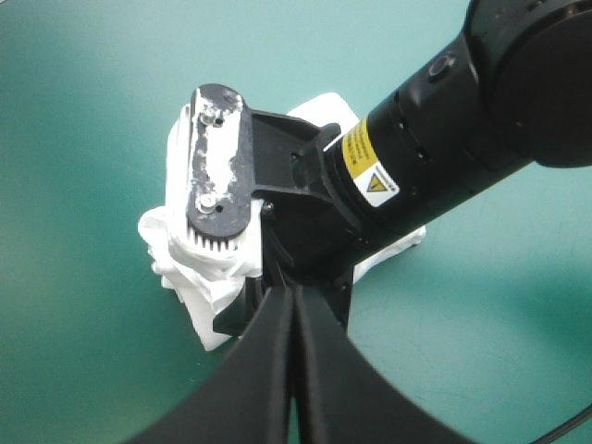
Comparing pixel [292, 373] and pixel [462, 73], the more distant object is pixel [462, 73].
From where the picture was taken, pixel [212, 131] is about twenty centimetres away.
Relative to the camera, pixel [438, 109] sits at a depth of eighteen centimetres.
In this image, the depth of pixel [139, 413] is roughly thirty-six centimetres.
